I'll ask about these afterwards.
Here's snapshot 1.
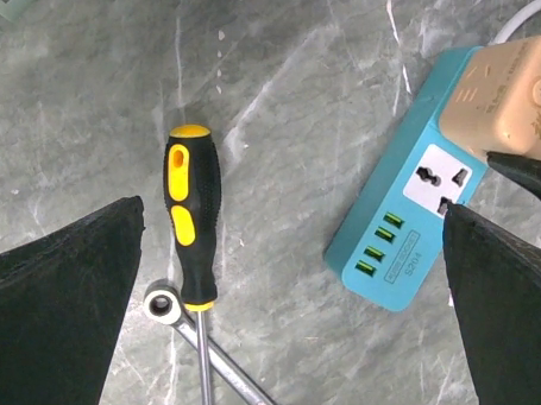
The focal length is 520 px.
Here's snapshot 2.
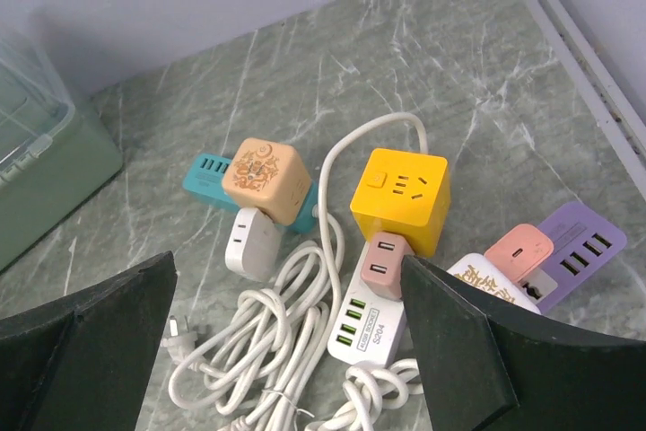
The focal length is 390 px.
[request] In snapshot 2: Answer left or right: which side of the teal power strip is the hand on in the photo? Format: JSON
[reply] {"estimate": "right"}
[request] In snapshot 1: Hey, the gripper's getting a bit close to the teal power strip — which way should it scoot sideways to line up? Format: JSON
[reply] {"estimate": "right"}
